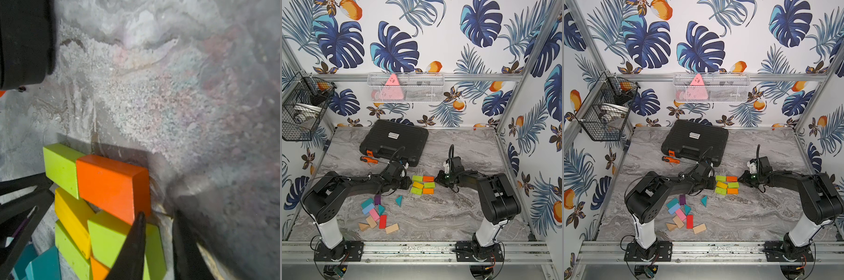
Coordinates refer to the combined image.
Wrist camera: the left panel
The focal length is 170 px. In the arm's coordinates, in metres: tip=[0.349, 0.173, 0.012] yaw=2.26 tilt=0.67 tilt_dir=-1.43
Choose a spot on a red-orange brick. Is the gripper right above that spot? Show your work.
Red-orange brick: pixel (111, 184)
Spot straight below the gripper: (167, 215)
Error right in the image ≈ -0.030 m
Error up in the image ≈ 0.016 m
Image right, in the arm's axes = (cos(yaw), sin(yaw)) = (cos(2.26), sin(2.26)) = (-0.636, 0.772)
Image up, in the arm's axes = (-sin(yaw), cos(yaw)) = (-0.772, -0.636)
Move = error right * image right + error up * image up = -0.030 * (-0.636, 0.772) + 0.016 * (-0.772, -0.636) = (0.007, -0.033) m
Goal = tip + move = (0.349, 0.173) + (0.007, -0.033) = (0.356, 0.140) m
Length of the move = sqrt(0.007^2 + (-0.033)^2) = 0.034 m
Lined up (within 0.02 m)? 0.034 >= 0.02, so no
